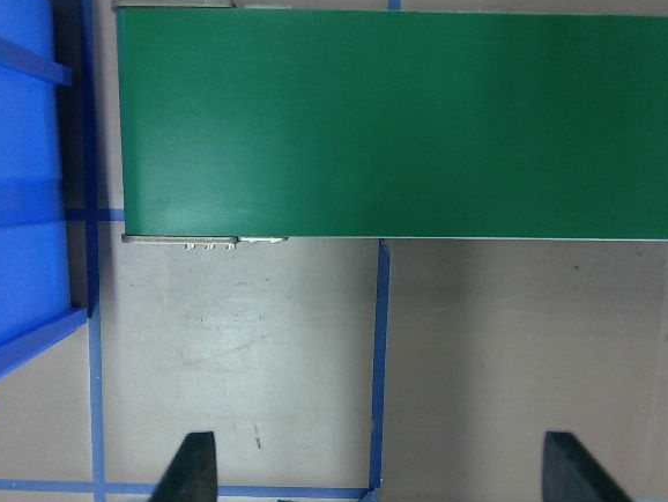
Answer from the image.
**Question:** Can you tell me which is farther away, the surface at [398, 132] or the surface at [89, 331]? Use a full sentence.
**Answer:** For the surface at [398, 132] versus the surface at [89, 331], the deeper object is the surface at [89, 331].

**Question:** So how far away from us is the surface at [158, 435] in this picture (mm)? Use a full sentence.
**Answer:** Measured from the camera, the surface at [158, 435] is 466 millimeters away.

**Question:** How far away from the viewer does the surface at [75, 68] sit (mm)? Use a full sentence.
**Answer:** From the lens, the surface at [75, 68] is about 425 millimeters away.

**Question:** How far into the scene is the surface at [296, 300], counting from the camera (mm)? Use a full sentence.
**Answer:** The distance between the lens and the surface at [296, 300] is 450 millimeters.

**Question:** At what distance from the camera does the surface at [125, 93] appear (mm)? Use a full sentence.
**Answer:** The surface at [125, 93] sits 360 millimeters from the camera.

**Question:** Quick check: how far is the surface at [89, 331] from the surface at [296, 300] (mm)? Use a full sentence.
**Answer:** The estimated distance from the surface at [296, 300] to the surface at [89, 331] is 176 millimeters.

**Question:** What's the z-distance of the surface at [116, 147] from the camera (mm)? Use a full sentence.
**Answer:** The distance from the camera to the surface at [116, 147] is 433 millimeters.

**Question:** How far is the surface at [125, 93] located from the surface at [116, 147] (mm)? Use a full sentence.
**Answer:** A straight line from the surface at [125, 93] to the surface at [116, 147] would be 84 millimeters long.

